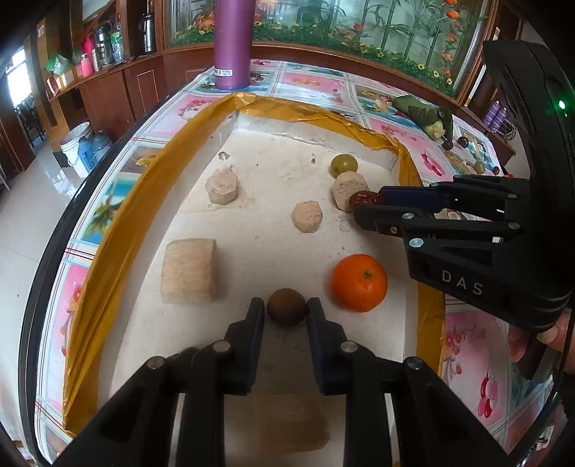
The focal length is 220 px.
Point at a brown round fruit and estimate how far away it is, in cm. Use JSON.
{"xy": [286, 306], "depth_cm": 11.4}
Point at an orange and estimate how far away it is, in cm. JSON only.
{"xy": [358, 282], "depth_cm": 11.5}
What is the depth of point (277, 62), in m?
0.365
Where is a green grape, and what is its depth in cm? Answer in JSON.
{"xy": [344, 165], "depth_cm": 17.8}
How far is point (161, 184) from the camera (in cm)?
12.6
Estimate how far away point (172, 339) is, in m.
0.110
